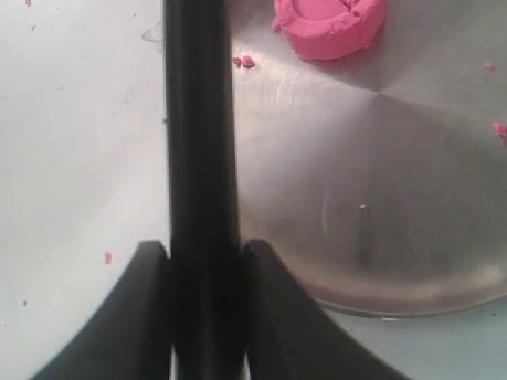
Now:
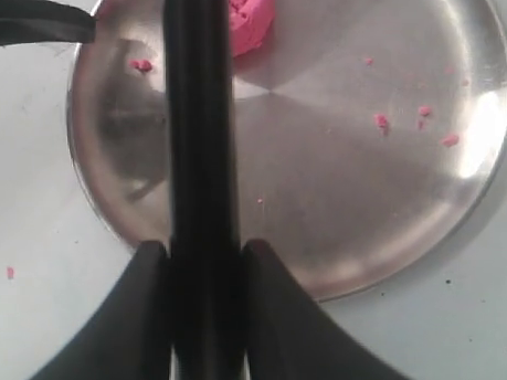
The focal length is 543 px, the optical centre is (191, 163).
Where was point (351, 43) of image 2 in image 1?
[471, 46]
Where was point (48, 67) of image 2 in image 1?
[150, 61]
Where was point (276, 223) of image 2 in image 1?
[378, 231]
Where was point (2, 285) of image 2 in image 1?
[97, 270]
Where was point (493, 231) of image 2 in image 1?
out of view
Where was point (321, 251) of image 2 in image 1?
[427, 264]
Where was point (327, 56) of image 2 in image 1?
[443, 60]
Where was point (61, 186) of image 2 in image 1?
[157, 178]
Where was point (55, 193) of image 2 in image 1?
[152, 185]
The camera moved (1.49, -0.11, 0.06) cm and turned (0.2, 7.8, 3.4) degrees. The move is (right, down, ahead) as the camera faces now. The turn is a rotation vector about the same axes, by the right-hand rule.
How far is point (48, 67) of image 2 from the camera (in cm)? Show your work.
In image 1: (150, 61)
Lens distortion: small
With the camera's turn undone = (150, 61) rotated by (-0.2, -7.8, -3.4) degrees = (68, 66)
Parallax in x = 68 - 48 = 20 px
Pixels from centre = 68 - 191 = -123 px
Depth = (focal length * move right - pixels from centre * move ahead) / parallax = (543 * 1.49 - (-123) * 0.06) / 20 = (809.07 - (-7.38)) / 20 = 816.45 / 20 = 40.8 cm
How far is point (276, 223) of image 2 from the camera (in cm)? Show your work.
In image 1: (378, 231)
Lens distortion: small
With the camera's turn undone = (378, 231) rotated by (-0.2, -7.8, -3.4) degrees = (302, 222)
Parallax in x = 302 - 276 = 26 px
Pixels from centre = 302 - 191 = 111 px
Depth = (focal length * move right - pixels from centre * move ahead) / parallax = (543 * 1.49 - 111 * 0.06) / 26 = (809.07 - 6.66) / 26 = 802.41 / 26 = 30.9 cm
